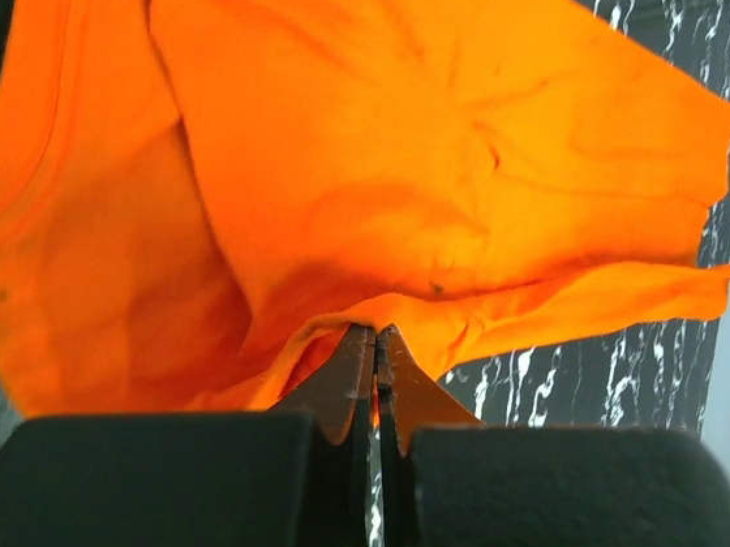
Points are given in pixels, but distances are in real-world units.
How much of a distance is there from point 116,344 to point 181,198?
0.06 m

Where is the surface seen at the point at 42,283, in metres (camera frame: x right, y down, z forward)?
(-0.108, 0.003, 0.173)

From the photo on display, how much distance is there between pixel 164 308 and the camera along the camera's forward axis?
0.657 ft

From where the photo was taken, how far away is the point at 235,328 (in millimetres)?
218

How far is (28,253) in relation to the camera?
0.17 meters

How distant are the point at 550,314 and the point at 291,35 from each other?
0.24 meters

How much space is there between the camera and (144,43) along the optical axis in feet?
0.59

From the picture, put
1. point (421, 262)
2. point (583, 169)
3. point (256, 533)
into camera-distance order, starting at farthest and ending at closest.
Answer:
1. point (583, 169)
2. point (421, 262)
3. point (256, 533)

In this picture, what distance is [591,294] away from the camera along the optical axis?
36.4 cm

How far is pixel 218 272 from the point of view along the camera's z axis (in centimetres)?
21.1

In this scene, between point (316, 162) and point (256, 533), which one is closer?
point (256, 533)

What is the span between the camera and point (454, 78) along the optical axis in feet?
0.90

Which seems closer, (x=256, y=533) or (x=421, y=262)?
(x=256, y=533)

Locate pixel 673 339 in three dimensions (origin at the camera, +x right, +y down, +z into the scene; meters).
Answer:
(0.336, 0.072, 0.538)

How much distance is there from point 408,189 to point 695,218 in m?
0.41

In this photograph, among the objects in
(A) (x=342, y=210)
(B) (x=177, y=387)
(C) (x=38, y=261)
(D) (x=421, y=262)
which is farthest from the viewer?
(D) (x=421, y=262)

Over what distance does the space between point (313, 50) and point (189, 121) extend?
0.212 feet

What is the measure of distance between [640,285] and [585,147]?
127 millimetres

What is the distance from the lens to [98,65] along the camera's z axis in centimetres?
17.2

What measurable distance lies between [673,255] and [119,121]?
50.4 centimetres

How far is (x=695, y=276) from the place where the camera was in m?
0.46

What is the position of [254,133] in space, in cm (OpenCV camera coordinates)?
(-4.5, -5.7, 20.8)

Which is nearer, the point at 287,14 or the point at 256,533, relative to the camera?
the point at 256,533
